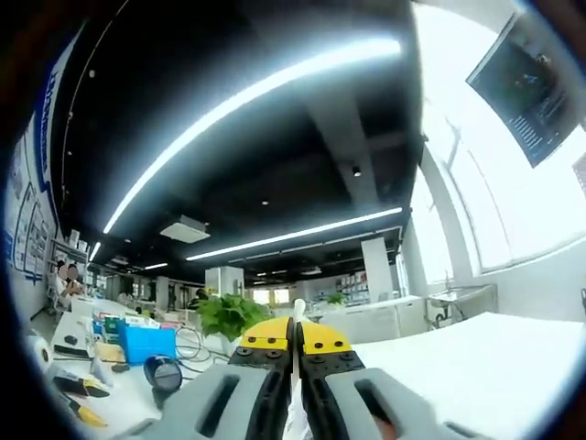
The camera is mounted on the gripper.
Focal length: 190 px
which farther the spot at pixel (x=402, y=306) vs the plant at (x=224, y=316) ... spot at pixel (x=402, y=306)
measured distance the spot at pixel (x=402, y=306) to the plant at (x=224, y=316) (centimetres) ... 251
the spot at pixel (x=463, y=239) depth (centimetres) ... 153
